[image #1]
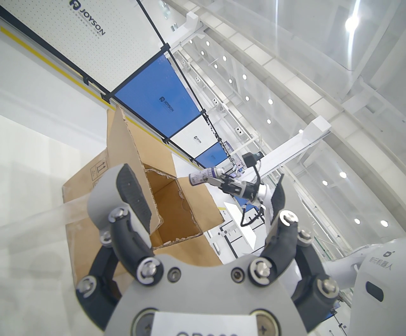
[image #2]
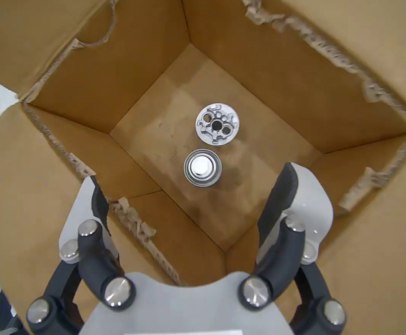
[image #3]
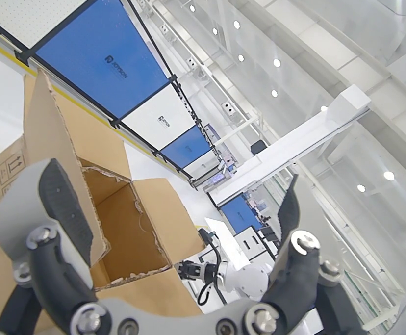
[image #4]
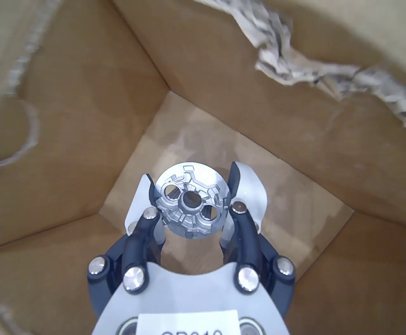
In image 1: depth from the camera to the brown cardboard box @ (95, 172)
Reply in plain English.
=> 0.30 m.
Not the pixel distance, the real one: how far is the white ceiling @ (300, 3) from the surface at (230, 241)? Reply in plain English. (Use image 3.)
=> About 5.49 m apart.
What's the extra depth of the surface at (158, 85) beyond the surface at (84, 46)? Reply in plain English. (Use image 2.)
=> 0.14 m.
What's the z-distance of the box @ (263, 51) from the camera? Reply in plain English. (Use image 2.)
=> Roughly 0.20 m.
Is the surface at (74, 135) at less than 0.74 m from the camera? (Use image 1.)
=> No
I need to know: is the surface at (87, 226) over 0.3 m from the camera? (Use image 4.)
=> No
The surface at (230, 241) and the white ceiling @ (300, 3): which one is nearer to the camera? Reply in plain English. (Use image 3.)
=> Closer: the surface at (230, 241)
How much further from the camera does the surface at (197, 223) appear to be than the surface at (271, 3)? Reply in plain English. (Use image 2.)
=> Roughly 0.15 m.
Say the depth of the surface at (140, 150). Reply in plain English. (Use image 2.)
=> Estimated at 0.32 m.
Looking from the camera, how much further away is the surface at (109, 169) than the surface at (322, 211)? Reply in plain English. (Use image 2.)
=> Roughly 0.14 m.
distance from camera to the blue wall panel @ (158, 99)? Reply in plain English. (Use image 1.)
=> That's 2.44 m.
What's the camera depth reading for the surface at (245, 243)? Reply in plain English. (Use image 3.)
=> The depth is 3.15 m.
